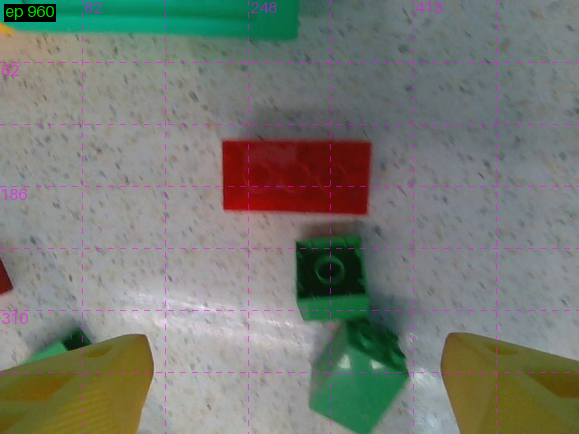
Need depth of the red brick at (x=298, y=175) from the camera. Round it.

6 in from the camera.

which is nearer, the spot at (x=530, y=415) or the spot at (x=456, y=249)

The spot at (x=530, y=415) is the nearer one.

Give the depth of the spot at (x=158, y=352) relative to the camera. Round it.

Somewhere near 8 in.

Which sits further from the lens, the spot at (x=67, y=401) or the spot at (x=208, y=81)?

The spot at (x=208, y=81) is further.

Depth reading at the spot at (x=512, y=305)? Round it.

Close to 7 in.

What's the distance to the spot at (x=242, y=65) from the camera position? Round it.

I'd say 7 in.

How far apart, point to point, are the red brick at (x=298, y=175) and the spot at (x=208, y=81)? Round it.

It comes to 3 in.

